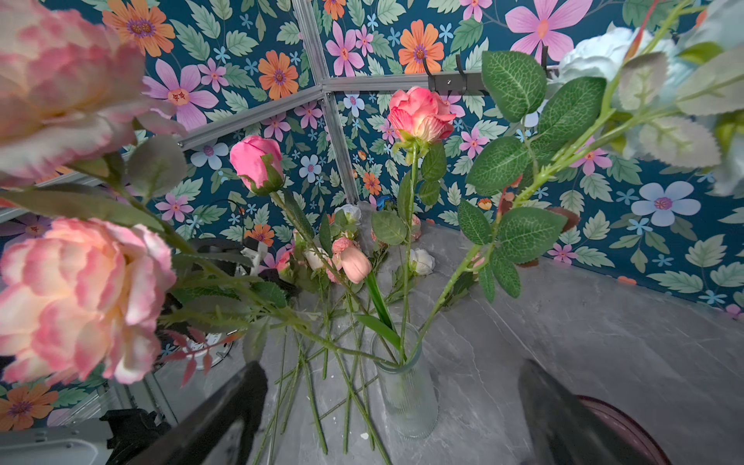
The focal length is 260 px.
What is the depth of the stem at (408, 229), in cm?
30.2
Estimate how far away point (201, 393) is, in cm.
54.2
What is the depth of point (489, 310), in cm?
57.3
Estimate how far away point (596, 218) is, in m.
0.555
